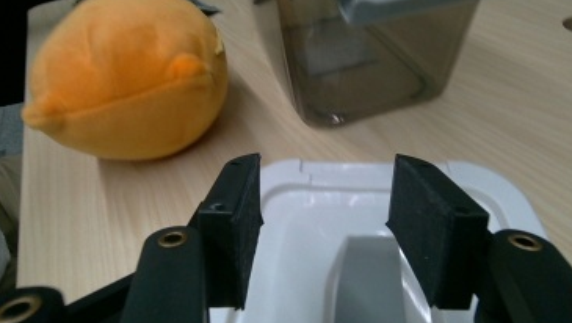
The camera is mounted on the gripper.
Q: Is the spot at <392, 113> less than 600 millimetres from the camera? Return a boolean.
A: True
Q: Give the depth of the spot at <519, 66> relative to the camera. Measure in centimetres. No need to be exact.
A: The camera is 29 centimetres from the spot at <519, 66>.
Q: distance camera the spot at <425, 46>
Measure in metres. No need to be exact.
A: 0.23 metres or so.
